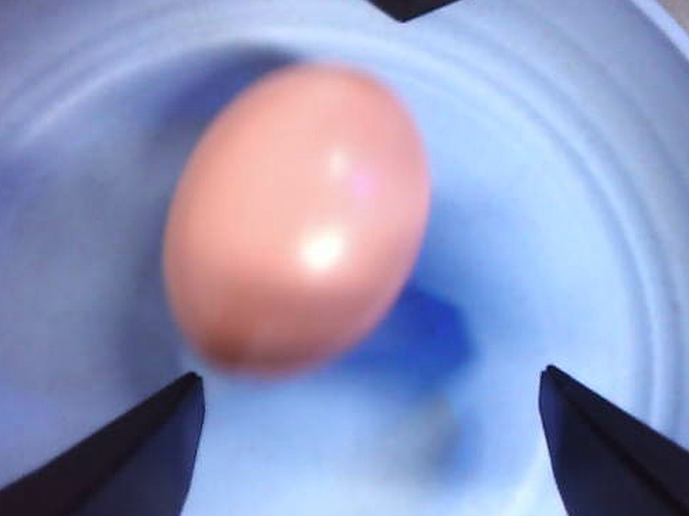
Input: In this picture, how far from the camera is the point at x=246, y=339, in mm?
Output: 145 millimetres
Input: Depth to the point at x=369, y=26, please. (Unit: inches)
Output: 6.5 inches
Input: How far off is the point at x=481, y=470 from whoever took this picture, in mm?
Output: 157 millimetres
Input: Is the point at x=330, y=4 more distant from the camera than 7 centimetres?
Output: yep
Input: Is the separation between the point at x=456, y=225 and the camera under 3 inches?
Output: nope
